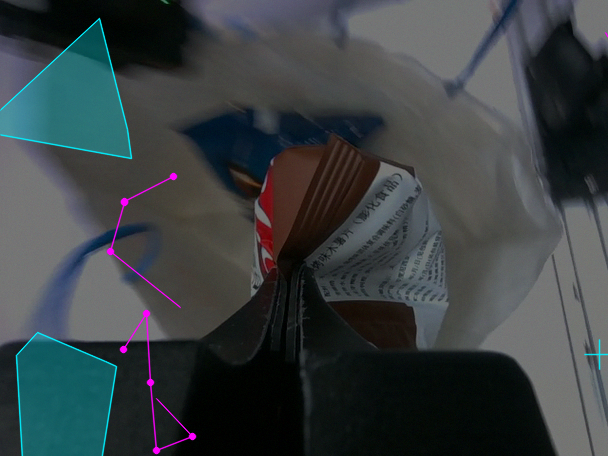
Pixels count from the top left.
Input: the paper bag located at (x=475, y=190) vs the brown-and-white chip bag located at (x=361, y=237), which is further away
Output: the paper bag
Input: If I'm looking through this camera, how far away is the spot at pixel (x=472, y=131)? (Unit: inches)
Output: 18.2 in
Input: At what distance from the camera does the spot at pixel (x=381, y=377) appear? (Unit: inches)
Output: 1.3 in
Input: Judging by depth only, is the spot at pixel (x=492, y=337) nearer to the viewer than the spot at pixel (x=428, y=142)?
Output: yes
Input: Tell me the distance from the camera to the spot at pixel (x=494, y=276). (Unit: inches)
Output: 16.4 in
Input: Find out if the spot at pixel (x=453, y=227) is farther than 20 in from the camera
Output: no
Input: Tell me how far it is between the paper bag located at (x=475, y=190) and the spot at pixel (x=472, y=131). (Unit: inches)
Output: 3.1 in
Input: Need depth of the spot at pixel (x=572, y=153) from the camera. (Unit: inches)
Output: 16.3 in
